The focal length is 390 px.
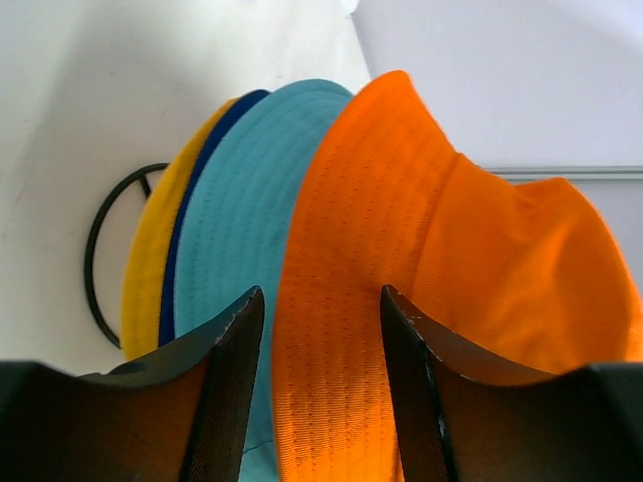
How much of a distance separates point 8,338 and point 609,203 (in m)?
1.141

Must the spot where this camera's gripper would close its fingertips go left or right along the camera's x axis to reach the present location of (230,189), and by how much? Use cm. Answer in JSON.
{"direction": "left", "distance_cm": 3.6}

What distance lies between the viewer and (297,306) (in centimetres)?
13.0

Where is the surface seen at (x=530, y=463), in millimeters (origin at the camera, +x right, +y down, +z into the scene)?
(25, 27, 48)

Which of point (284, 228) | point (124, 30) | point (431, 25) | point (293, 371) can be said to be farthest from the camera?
point (431, 25)

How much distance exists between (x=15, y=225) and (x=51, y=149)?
0.045 metres

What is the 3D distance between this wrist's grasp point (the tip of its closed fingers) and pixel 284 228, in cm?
2.8

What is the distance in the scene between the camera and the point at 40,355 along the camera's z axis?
8.20 inches

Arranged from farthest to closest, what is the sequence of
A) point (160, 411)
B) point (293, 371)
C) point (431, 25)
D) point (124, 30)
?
point (431, 25), point (124, 30), point (293, 371), point (160, 411)

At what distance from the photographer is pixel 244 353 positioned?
114mm

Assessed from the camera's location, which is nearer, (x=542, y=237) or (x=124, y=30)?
(x=542, y=237)

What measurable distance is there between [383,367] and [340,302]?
0.088 ft

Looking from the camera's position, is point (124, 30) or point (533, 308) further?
point (124, 30)

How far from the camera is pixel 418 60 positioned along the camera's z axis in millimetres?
726

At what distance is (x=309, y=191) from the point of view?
0.135 metres

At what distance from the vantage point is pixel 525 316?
0.141m

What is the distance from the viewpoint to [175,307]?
156 mm

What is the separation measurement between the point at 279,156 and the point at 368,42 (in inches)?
25.17

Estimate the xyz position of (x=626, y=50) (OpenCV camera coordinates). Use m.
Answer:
(0.488, -0.313, 0.630)

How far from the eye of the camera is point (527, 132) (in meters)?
0.865

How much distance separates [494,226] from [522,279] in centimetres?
2.2

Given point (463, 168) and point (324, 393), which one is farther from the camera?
point (463, 168)

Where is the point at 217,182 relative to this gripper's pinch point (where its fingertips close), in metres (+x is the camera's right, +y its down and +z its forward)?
(-0.042, -0.043, 0.009)

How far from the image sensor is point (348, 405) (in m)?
0.130

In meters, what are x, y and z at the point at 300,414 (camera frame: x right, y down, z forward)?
(-0.008, 0.055, 0.127)

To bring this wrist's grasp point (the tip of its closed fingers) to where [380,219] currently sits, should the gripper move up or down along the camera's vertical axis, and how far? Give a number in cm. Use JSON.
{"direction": "up", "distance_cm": 2.6}

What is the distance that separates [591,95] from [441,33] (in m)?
0.321
